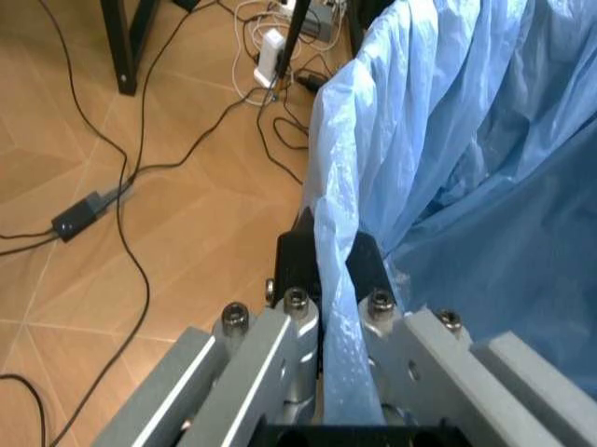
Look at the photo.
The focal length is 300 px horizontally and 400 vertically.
### Check whether the distance from the camera to the surface at column 297, row 162 exceeds 2000mm.
No.

### Check whether the distance from the camera to the surface at column 164, row 160 exceeds 410mm.
Yes.

### Check whether the distance from the camera to the surface at column 115, row 395 exceeds 300mm.
Yes.

### Check whether the distance from the camera to the surface at column 248, row 147 exceeds 500mm.
Yes.

### Check whether the distance from the camera to the surface at column 113, row 72 exceeds 560mm.
Yes.

### Check whether the distance from the camera to the surface at column 312, row 64 exceeds 3000mm.
No.

### What distance separates the surface at column 41, row 372 from the camera?
Roughly 691mm.

